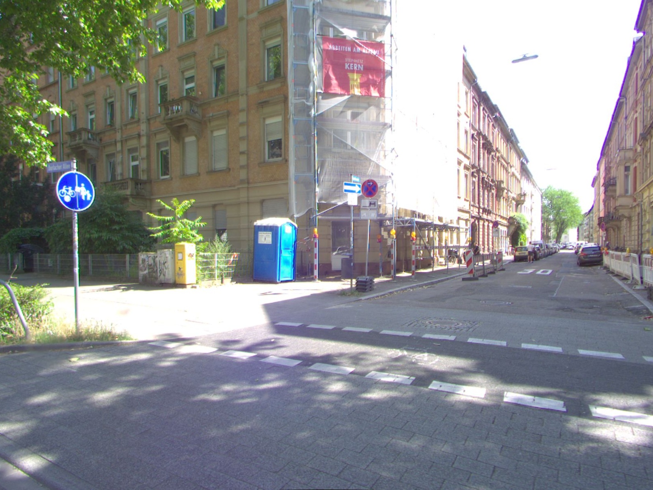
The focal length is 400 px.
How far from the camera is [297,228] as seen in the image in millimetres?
15017

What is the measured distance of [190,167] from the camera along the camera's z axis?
22070mm

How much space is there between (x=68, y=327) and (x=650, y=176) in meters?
32.2

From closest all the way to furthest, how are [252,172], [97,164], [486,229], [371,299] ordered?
[371,299], [252,172], [97,164], [486,229]

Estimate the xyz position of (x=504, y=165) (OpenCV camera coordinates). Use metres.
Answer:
(22.65, -9.72, 51.27)

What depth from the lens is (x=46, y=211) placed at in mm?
24663

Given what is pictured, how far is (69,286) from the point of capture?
1346 cm

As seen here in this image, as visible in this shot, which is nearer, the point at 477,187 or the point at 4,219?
the point at 4,219

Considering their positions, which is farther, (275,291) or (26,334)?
(275,291)

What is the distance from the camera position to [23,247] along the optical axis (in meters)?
20.9

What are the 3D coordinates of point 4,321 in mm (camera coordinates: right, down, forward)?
(-5129, 1177, 6336)

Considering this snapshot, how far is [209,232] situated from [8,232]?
12.8m

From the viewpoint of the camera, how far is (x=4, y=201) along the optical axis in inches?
923

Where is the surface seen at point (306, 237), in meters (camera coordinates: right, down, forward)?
(-0.89, -0.30, 17.58)

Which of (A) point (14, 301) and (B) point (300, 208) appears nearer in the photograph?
(A) point (14, 301)

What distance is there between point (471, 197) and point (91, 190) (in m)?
33.7

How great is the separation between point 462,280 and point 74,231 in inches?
651

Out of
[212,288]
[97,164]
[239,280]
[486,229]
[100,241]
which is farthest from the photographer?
[486,229]

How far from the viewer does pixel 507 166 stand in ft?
179

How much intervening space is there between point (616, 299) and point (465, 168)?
2351cm

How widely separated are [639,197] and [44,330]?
3656 cm

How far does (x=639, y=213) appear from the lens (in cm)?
3035

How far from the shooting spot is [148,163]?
23.5 metres
